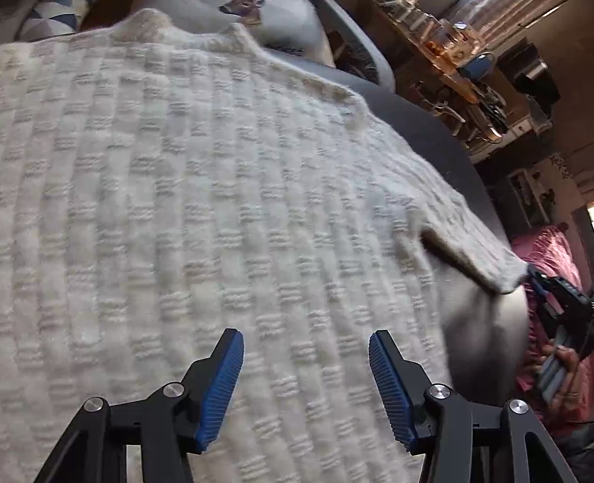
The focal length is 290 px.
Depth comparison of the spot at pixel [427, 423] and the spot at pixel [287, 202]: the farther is the spot at pixel [287, 202].
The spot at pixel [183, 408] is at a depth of 2.6 inches.
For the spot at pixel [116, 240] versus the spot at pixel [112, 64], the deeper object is the spot at pixel [112, 64].
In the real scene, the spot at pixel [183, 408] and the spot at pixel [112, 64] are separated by 9.9 inches, point to point.
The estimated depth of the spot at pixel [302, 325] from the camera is 6.9 inches.
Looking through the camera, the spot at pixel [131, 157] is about 6.0 inches away.
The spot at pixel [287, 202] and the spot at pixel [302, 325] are 3.5 inches apart.
